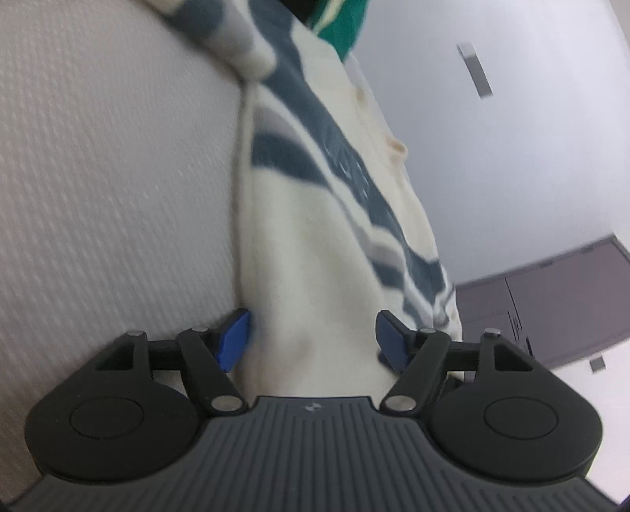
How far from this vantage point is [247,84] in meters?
0.225

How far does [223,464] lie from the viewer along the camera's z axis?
0.042m

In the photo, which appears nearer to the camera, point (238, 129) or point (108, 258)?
point (108, 258)

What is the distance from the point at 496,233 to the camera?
1670 millimetres

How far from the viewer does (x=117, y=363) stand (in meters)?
0.076

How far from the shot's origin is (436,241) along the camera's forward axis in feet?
5.961

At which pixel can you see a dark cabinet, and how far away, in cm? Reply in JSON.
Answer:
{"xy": [551, 299], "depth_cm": 138.1}

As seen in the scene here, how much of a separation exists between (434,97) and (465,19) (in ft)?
1.771

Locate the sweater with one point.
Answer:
(315, 221)

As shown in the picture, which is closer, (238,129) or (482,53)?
(238,129)

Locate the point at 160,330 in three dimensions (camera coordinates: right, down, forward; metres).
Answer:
(-0.066, 0.033, 0.111)

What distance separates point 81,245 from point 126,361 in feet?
0.154

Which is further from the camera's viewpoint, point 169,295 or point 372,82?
point 372,82

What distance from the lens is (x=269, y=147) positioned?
204 mm

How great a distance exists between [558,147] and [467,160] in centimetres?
64.6

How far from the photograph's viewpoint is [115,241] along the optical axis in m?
0.101

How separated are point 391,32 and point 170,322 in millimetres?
1719

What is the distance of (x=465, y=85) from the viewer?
1.290 m

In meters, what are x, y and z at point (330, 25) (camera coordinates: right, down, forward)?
(0.024, -0.379, 0.391)
